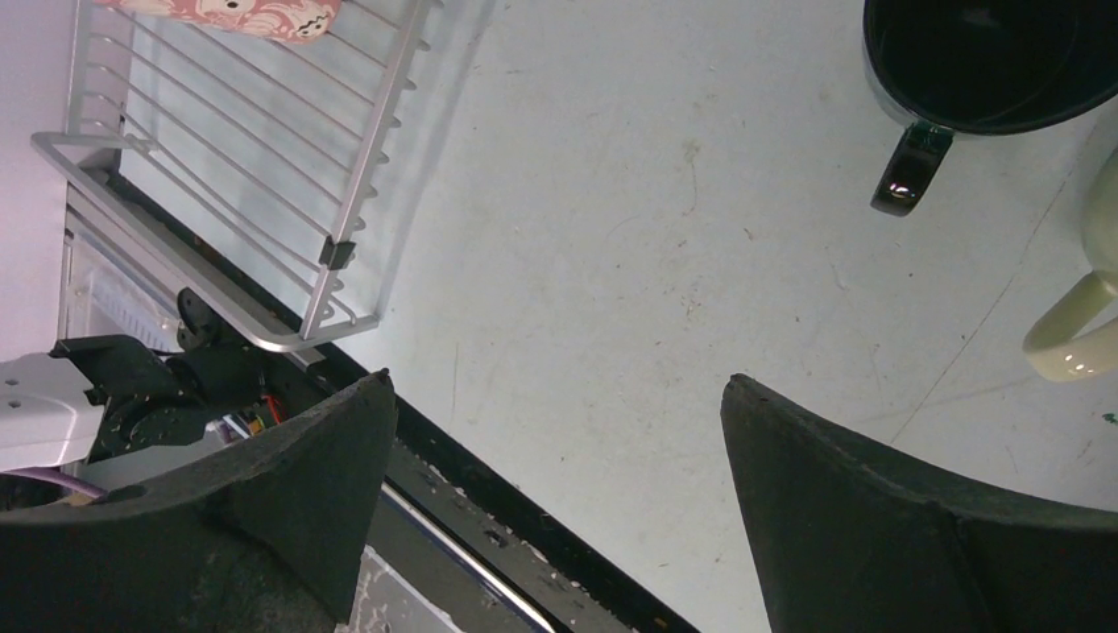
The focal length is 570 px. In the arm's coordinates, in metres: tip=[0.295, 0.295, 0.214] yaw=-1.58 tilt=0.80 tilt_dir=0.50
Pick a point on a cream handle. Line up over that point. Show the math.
Cream handle: pixel (1069, 356)
Going straight down, the gripper lands at: (717, 280)
Offset right in the picture: about 0.141 m
Offset up in the picture: about -0.008 m
Picture right, in the arm's axes = (cos(yaw), sin(yaw)) = (cos(-1.58), sin(-1.58)) = (-0.009, -1.000)
Picture up, in the arm's axes = (-sin(yaw), cos(yaw)) = (1.000, -0.009)
Move = offset right * picture right + offset up * picture up = 0.141 * (-0.009, -1.000) + (-0.008) * (1.000, -0.009) = (-0.009, -0.141) m
Goal = tip + move = (0.295, 0.295) + (-0.009, -0.141) = (0.286, 0.154) m
Length of the move = sqrt((-0.009)^2 + (-0.141)^2) = 0.141 m
Lined up to begin with (within 0.02 m)? 0.141 >= 0.02, so no
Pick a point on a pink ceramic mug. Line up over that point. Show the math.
Pink ceramic mug: pixel (305, 25)
Going straight down, the gripper lands at: (717, 280)
Offset right in the picture: about -0.236 m
Offset up in the picture: about 0.147 m
Picture right, in the arm's axes = (cos(yaw), sin(yaw)) = (cos(-1.58), sin(-1.58)) = (-0.009, -1.000)
Picture up, in the arm's axes = (-sin(yaw), cos(yaw)) = (1.000, -0.009)
Move = offset right * picture right + offset up * picture up = -0.236 * (-0.009, -1.000) + 0.147 * (1.000, -0.009) = (0.149, 0.235) m
Goal = tip + move = (0.295, 0.295) + (0.149, 0.235) = (0.444, 0.530) m
Length of the move = sqrt(0.149^2 + 0.235^2) = 0.278 m
Lined up to begin with (within 0.02 m)? 0.278 >= 0.02, so no
